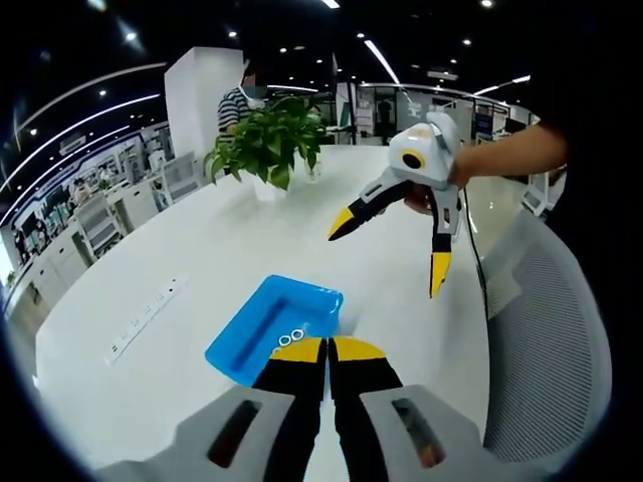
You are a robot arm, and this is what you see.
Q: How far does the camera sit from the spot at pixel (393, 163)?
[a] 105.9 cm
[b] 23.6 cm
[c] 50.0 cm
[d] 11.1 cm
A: [b]
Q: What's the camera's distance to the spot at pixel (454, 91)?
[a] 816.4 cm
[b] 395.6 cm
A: [b]
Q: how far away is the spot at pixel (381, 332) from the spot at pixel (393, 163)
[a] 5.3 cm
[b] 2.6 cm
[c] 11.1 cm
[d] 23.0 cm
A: [d]
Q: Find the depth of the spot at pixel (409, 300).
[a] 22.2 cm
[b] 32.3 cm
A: [b]
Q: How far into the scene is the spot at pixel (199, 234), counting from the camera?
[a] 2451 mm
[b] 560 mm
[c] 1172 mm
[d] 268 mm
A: [b]
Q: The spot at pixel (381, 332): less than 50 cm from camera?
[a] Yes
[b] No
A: [a]
